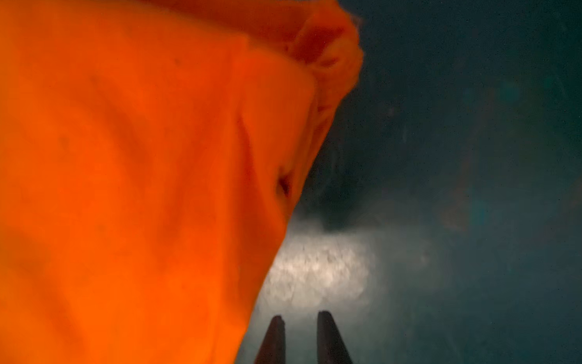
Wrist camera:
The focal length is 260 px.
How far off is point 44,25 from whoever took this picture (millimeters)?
74 millimeters
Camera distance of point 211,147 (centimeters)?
9.0 centimeters
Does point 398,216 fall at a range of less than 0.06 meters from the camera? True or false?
false
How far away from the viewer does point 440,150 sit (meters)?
0.106 meters
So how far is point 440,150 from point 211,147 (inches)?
3.5 inches
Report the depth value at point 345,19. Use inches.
3.6 inches
